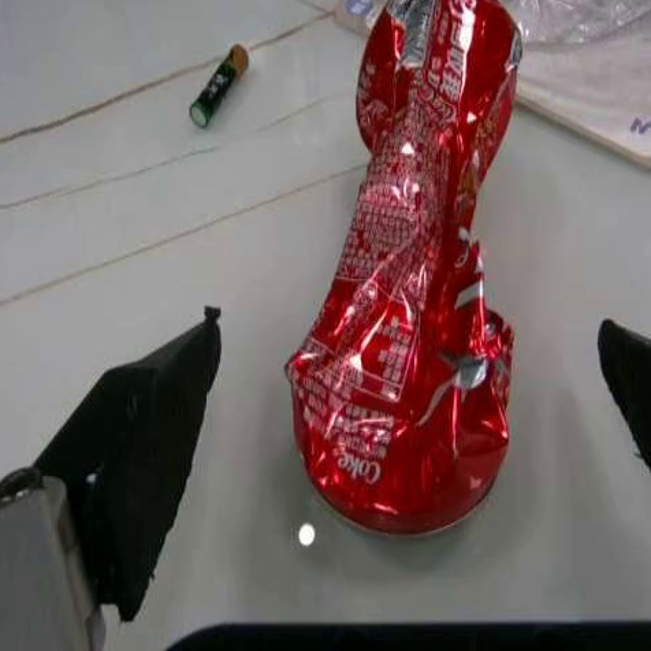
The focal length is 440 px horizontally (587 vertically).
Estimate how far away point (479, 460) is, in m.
0.101
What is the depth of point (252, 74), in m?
0.235
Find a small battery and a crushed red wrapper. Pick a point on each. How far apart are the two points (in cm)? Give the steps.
Small battery: pixel (219, 86), depth ≈ 21.2 cm
Crushed red wrapper: pixel (421, 309), depth ≈ 10.9 cm
Offset across the image ≈ 11.8 cm
Depth offset = 21.2 − 10.9 = 10.3 cm
Straight-line distance = √(offset across the image² + depth offset²) = √(11.8² + 10.3²) = 15.7 cm
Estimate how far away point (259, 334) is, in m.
0.155
